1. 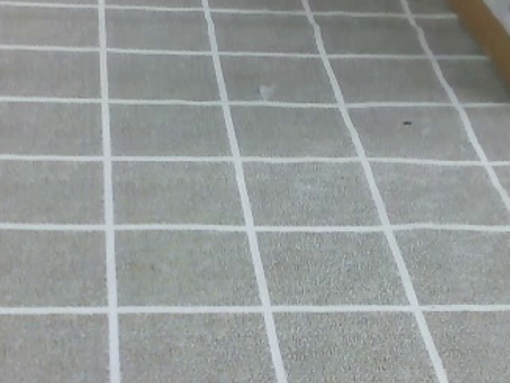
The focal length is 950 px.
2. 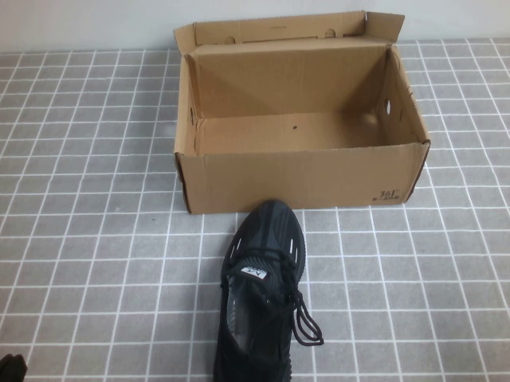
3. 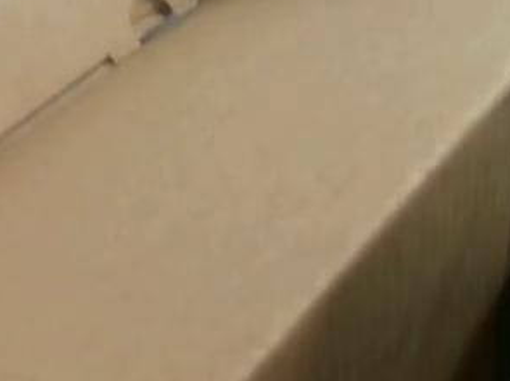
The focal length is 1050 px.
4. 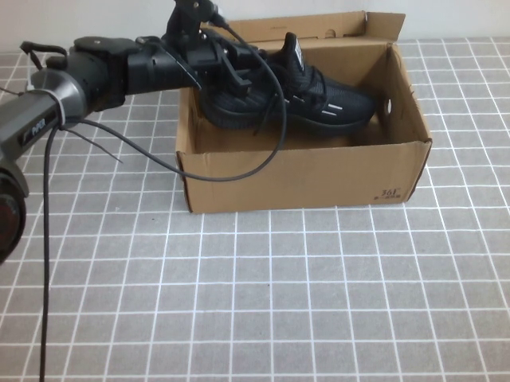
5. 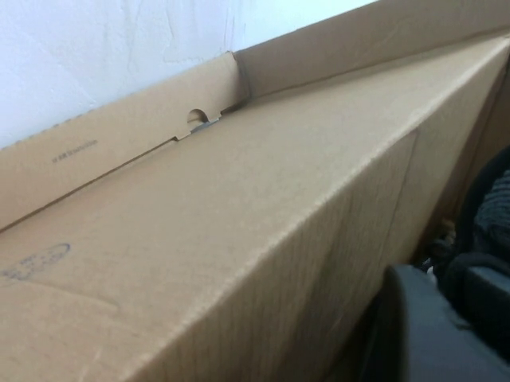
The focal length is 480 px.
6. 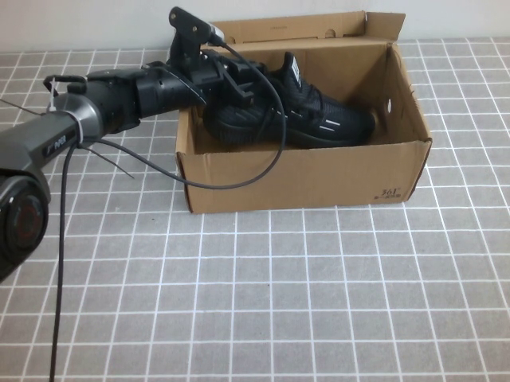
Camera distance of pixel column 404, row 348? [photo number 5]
The camera is 9.5 centimeters from pixel column 404, row 348.
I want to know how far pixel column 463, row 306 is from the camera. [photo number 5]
7.5 centimeters from the camera.
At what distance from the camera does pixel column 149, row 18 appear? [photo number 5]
I'd say 31.1 centimeters.
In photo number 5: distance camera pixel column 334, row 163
16.2 centimeters.
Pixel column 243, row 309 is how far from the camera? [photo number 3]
17.2 centimeters.
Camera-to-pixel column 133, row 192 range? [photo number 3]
Depth: 24.0 centimeters.
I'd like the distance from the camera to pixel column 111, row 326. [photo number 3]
Maybe 18.6 centimeters.
